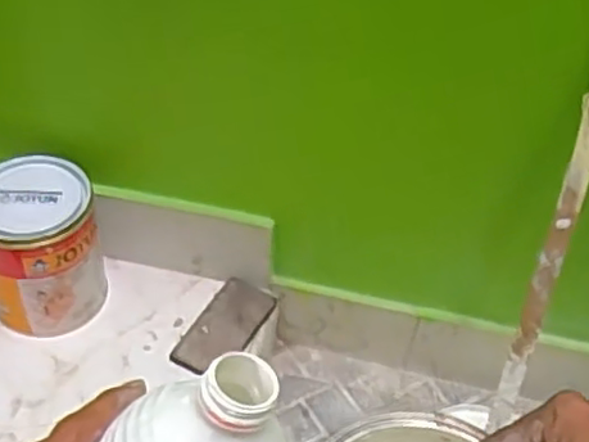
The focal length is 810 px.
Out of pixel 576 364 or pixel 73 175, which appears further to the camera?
pixel 576 364

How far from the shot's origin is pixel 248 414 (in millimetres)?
314

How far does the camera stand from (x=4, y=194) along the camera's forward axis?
0.705 metres

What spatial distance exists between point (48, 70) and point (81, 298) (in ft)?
0.718

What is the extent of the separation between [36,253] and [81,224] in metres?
0.049

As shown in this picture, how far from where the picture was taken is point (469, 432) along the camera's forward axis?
0.561 m

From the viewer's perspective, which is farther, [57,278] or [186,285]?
[186,285]

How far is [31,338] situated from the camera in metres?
0.760

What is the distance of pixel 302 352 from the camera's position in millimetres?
866

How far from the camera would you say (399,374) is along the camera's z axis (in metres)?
0.859

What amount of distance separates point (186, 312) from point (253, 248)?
0.091 metres

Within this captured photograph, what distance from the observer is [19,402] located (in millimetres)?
718

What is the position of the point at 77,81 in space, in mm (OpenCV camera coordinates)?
(-209, -134, 773)

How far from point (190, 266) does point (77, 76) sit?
0.715ft

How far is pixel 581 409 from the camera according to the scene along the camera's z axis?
1.410 feet

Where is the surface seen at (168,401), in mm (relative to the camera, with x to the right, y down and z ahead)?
(-51, 74, 330)

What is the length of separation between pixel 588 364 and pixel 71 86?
582 mm

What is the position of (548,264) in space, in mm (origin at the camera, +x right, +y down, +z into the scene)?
(198, 34, 636)

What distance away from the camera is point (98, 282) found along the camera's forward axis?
30.51 inches

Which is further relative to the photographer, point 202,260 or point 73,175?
point 202,260

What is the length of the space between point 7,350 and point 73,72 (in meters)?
0.270
